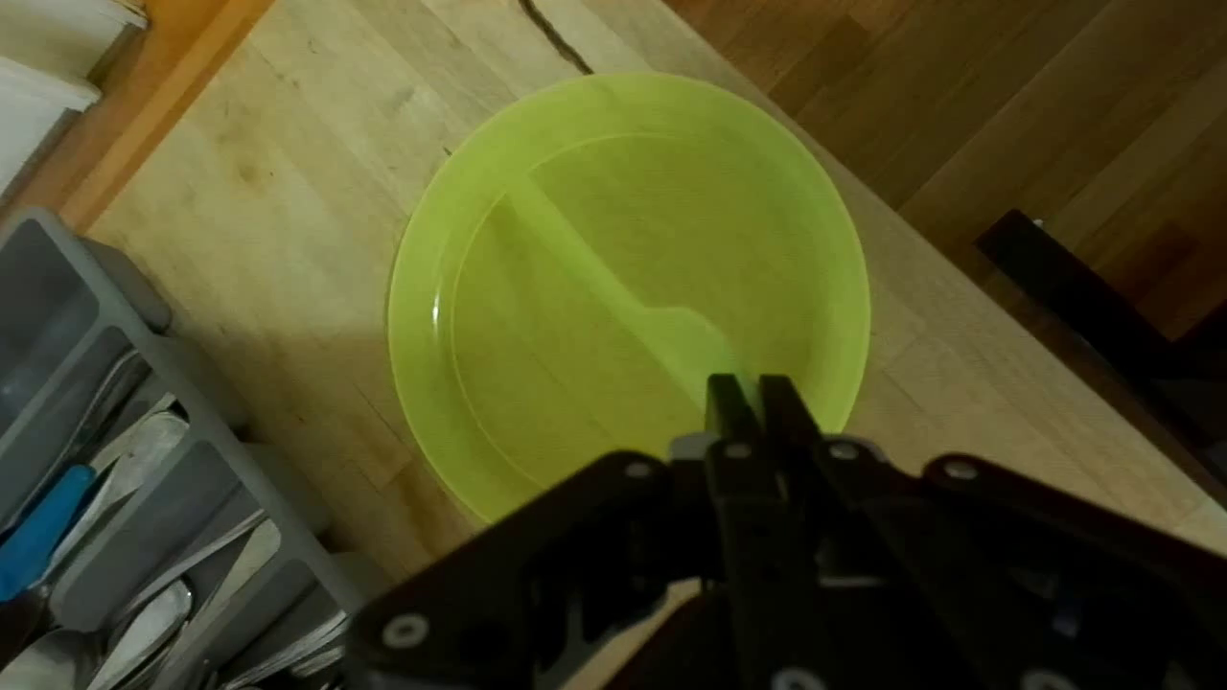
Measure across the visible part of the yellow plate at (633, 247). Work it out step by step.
Actual size ≈ 18.2 cm
Edge pixels: (389, 338), (848, 217)
Size in the image = √((848 − 389)² + (338 − 217)²) = 475 px
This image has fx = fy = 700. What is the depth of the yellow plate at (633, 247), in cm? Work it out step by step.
Distance = focal length × actual size / size in the image = 700 × 18.2 / 475 = 26.8 cm
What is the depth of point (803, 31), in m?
1.173
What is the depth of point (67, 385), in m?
0.298
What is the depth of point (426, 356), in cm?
29.1
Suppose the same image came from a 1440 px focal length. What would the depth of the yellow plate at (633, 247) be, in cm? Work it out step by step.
Distance = focal length × actual size / size in the image = 1440 × 18.2 / 475 = 55.2 cm
